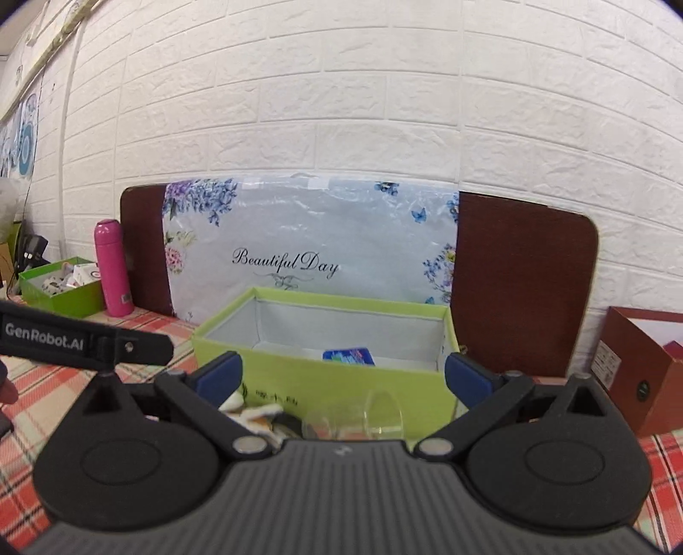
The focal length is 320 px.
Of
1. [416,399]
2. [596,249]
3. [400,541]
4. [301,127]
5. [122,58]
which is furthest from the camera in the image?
[122,58]

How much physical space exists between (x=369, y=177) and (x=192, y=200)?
292 millimetres

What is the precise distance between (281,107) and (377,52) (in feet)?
0.543

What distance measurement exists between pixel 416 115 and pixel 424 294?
24.3cm

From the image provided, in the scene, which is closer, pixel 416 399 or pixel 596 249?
pixel 416 399

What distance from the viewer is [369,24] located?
35.3 cm

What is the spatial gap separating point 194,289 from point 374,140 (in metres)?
0.387

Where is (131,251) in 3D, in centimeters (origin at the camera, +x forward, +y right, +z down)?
(55.8, -44.3, -5.6)

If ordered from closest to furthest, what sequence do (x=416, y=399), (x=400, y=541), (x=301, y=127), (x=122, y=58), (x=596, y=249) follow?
(x=400, y=541)
(x=416, y=399)
(x=596, y=249)
(x=301, y=127)
(x=122, y=58)

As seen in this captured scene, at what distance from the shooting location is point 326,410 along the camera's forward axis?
11.70 inches

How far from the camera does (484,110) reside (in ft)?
1.150

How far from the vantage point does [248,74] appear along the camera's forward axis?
0.420m

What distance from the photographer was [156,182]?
0.520 metres

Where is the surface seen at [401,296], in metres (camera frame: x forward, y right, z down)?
(0.421, 0.078, 0.025)

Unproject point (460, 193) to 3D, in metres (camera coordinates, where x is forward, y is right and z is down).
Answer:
(0.372, 0.148, -0.107)

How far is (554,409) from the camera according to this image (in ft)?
0.206

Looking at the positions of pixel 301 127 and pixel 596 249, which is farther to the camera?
pixel 301 127

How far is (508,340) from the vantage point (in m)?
0.395

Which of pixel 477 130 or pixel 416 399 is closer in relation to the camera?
pixel 416 399

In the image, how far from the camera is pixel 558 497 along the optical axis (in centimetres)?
3.4

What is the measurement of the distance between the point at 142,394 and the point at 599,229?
51.2 cm

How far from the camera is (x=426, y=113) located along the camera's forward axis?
0.374 metres

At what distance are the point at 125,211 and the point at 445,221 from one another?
2.007 feet
